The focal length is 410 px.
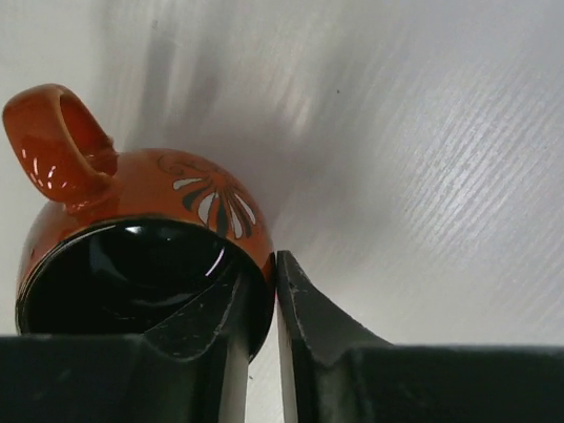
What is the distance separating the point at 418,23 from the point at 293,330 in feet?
0.32

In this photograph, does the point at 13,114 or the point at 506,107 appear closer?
the point at 13,114

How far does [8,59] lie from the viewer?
15.6 cm

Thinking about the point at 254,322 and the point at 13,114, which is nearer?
the point at 13,114

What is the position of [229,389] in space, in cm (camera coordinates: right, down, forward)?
(-1.0, 3.4, 7.9)

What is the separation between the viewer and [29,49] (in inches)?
5.99

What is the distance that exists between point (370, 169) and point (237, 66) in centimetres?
5.8

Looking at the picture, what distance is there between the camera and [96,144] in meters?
0.11

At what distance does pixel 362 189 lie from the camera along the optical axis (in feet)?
0.49

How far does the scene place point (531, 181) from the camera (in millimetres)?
135

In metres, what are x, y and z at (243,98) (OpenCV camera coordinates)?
(-0.014, -0.040, 0.143)

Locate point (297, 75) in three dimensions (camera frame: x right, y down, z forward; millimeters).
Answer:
(5, -45, 136)

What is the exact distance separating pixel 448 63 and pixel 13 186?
0.615 feet

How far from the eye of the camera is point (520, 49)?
119 millimetres

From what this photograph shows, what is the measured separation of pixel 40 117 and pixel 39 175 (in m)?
0.01

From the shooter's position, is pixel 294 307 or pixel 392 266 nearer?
pixel 294 307

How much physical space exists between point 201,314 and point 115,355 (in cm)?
5.6

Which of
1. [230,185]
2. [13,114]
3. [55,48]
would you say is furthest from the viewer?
[55,48]

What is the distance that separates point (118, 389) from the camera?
1.28 inches

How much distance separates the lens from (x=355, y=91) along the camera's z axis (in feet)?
0.44

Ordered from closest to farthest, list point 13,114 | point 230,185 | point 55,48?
point 13,114 < point 230,185 < point 55,48

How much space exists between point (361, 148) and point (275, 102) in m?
0.03

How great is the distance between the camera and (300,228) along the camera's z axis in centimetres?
16.2
